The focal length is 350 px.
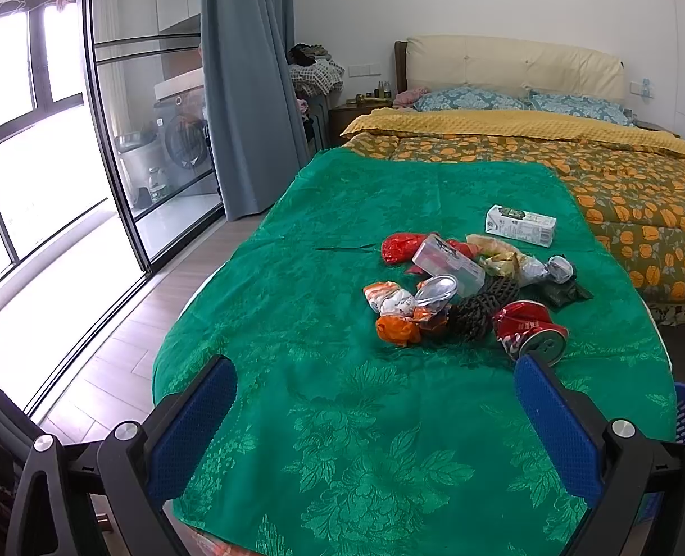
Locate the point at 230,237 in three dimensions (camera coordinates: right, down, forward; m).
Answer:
(-0.617, -0.218, 1.815)

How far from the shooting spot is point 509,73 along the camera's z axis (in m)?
1.831

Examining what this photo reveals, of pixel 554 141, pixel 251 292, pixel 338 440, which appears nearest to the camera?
pixel 338 440

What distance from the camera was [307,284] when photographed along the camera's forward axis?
1.628ft

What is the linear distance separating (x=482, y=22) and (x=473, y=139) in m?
1.600

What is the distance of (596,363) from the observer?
0.291 metres

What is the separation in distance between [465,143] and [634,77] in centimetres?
214.6

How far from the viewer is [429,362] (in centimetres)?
34.4

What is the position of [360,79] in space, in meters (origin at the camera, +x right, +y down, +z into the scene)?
(0.111, -1.548, 2.371)

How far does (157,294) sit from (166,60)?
2079mm

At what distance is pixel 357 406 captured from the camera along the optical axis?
31.1 centimetres

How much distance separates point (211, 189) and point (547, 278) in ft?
6.998

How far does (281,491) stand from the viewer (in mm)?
245

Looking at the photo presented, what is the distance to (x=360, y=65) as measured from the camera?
90.63 inches

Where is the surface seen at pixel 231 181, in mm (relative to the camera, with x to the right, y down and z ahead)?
(-646, -543, 1851)

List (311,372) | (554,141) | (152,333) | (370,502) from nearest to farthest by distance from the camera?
(370,502)
(311,372)
(554,141)
(152,333)

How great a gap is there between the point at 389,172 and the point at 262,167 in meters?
1.264

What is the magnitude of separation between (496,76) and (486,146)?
4.594 feet

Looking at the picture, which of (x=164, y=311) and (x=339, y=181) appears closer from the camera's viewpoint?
(x=339, y=181)

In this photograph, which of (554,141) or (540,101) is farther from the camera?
(540,101)

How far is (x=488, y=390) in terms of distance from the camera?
301 mm

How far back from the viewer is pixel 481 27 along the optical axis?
183.1cm

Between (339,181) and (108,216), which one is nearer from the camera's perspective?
(339,181)
